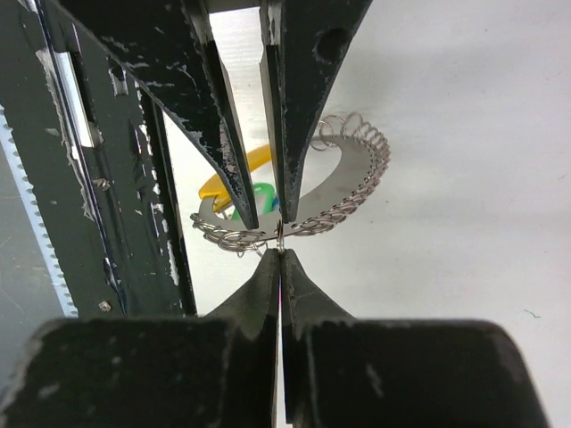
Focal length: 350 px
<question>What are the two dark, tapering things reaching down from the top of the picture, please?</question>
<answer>They appear to be the black fingers of a gripper.</answer>
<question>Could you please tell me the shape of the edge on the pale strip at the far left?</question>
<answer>The strip's edge is toothed, with a row of small, regular notches.</answer>
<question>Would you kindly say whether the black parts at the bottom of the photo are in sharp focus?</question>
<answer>No, the black parts nearest the bottom edge look blurry.</answer>
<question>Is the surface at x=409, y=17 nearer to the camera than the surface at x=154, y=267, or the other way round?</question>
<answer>The surface at x=409, y=17.</answer>
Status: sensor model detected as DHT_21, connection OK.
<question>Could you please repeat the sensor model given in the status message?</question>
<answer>DHT_21</answer>
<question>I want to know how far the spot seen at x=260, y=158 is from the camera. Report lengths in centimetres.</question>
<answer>25.6 cm.</answer>
